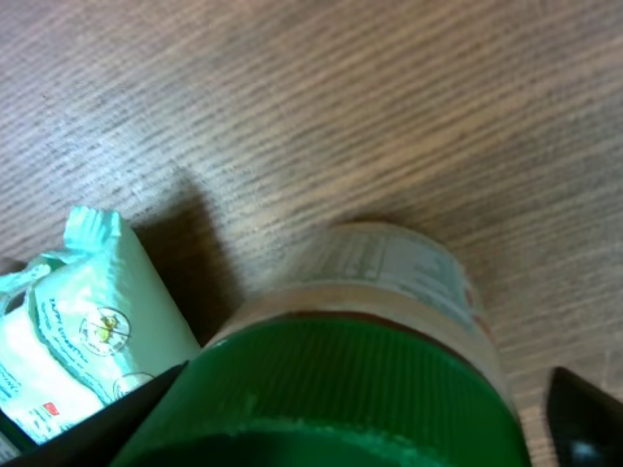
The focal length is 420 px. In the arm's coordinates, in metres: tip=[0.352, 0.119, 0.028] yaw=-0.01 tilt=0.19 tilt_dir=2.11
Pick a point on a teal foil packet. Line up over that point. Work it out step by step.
Teal foil packet: at (73, 326)
Going straight down, the gripper lands at: (383, 310)
Gap right in the image ≈ -0.079 m
Gap up in the image ≈ 0.006 m, after correcting for the viewing angle (in raw pixels, the point is below the landing spot)
Image right, in the arm's axes = (cos(yaw), sin(yaw)) = (cos(-0.01), sin(-0.01)) = (1.000, -0.010)
Image up, in the arm's axes = (-sin(yaw), cos(yaw)) = (0.010, 1.000)
Move = gap right · image right + gap up · image up = -0.079 · (1.000, -0.010) + 0.006 · (0.010, 1.000) = (-0.079, 0.007) m
Goal = tip + move = (0.352, 0.119) + (-0.079, 0.007) = (0.273, 0.126) m
Length of the move = √((-0.079)² + 0.007²) = 0.079 m
Lined up to begin with (within 0.02 m)? 0.079 ≥ 0.02, so no
